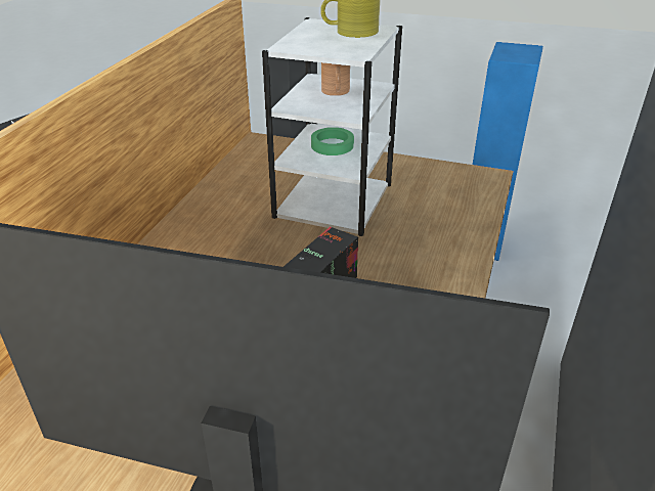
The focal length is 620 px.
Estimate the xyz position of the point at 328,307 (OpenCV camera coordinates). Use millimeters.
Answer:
(0, 56, 571)

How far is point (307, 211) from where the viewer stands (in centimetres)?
152.4

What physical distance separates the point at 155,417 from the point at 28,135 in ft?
1.907

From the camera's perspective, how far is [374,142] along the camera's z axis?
1.528m

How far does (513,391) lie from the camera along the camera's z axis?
1.889 feet

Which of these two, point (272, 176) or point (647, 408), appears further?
point (272, 176)

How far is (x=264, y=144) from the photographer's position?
183.8 centimetres

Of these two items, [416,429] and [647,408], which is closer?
[416,429]

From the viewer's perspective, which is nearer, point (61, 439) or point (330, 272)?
point (61, 439)

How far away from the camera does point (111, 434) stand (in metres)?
0.790

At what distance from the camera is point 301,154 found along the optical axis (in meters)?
1.478

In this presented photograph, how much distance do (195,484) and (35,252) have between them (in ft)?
1.538

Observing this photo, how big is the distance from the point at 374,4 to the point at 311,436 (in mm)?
960

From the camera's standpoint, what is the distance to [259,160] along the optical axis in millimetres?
1760

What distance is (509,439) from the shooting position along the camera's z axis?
2.013 ft

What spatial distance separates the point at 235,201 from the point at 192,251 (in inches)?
8.99

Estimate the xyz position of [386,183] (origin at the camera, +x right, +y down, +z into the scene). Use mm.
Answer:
(152, -161, 1631)
